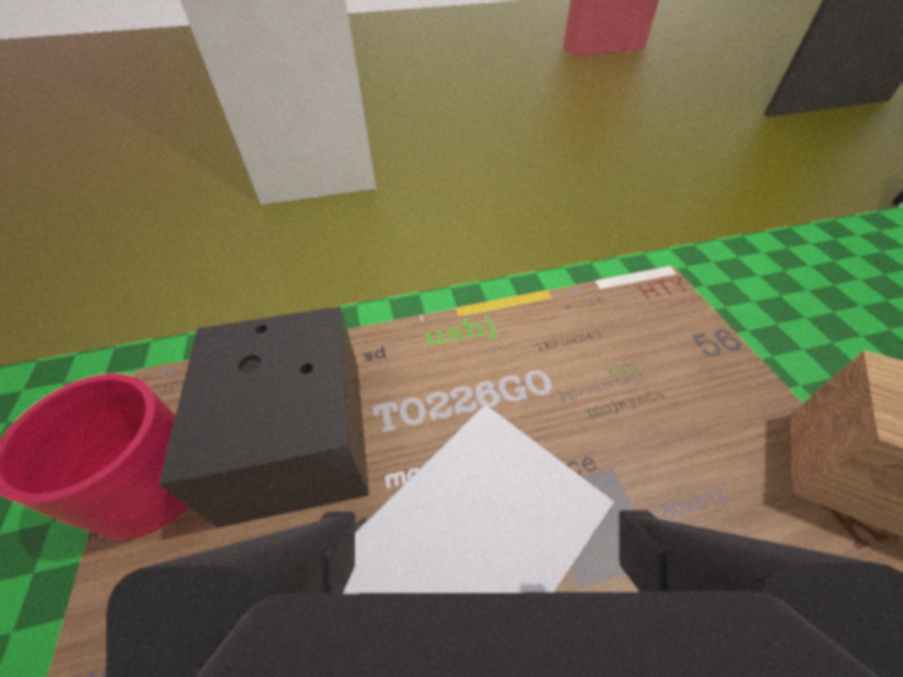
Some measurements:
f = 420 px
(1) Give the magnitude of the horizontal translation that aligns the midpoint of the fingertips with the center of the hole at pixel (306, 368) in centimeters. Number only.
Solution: 11.8
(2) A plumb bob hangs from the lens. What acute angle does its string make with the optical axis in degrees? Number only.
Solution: 41
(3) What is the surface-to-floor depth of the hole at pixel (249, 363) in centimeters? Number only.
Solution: 0.4
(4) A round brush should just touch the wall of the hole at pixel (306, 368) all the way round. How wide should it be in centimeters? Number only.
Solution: 0.7
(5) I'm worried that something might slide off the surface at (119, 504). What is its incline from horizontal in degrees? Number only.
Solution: 88
